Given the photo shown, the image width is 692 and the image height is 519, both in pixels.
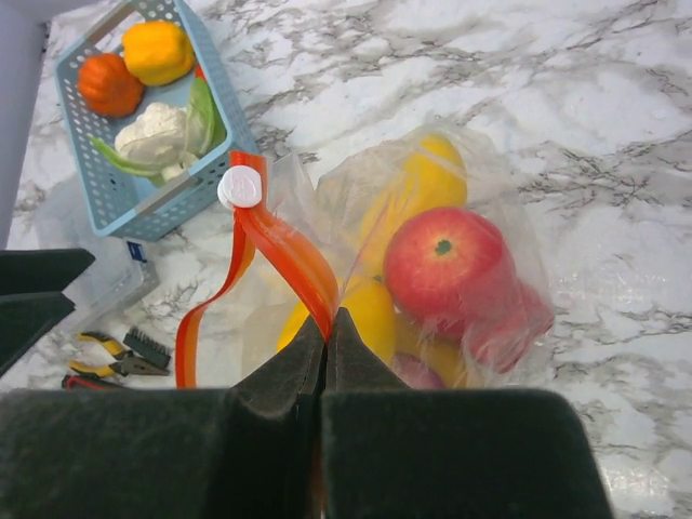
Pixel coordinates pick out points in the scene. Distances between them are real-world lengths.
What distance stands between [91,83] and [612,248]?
2.107 ft

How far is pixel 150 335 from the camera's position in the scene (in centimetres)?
53.9

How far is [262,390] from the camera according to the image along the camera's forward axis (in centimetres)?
7.9

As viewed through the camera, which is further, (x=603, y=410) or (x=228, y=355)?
(x=228, y=355)

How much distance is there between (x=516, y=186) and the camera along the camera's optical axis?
0.41 meters

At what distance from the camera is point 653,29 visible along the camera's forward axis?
394mm

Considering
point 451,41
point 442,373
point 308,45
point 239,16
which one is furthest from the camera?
point 239,16

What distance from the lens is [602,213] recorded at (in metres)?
0.38

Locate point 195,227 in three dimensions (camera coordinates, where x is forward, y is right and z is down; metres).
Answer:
(0.544, -0.198, -0.044)

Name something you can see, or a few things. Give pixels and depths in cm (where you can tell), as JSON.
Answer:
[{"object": "orange-red zipper", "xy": [287, 255]}, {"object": "red apple", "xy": [443, 260], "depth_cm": 22.3}]

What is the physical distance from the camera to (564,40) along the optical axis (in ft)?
1.38

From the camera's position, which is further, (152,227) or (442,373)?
(152,227)

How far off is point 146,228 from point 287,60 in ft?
0.91

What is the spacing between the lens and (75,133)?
54.7 centimetres

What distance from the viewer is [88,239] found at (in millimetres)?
551

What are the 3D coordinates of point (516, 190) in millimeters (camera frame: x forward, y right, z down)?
(411, 163, -69)

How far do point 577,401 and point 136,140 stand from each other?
0.49 m

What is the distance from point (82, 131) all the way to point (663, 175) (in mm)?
666
